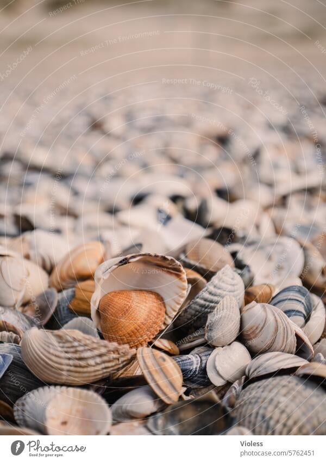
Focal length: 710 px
(1) Is the camera more than 60 centimetres away from the white shell near (143,279)?
a: No b: Yes
Solution: a
(2) The surface at (263,129) closer than 20 centimetres to the lens?
a: Yes b: No
Solution: b
(3) How far is the cockle shell near (71,356) from where the picture was taken?
a: 24 centimetres b: 44 centimetres
Solution: a
(4) Find the real distance, not the image one, between the white shell near (143,279) and the cockle shell near (71,356).
a: 2 centimetres b: 1 centimetre c: 4 centimetres
Solution: c
(5) I'd like the distance from the camera to the surface at (233,295).
a: 3 centimetres b: 6 centimetres c: 12 centimetres d: 25 centimetres
Solution: d
(6) Report the depth value at the surface at (4,195).
a: 27 centimetres b: 57 centimetres c: 13 centimetres
Solution: a
(7) Report the depth value at the surface at (275,275).
a: 26 centimetres b: 56 centimetres
Solution: a
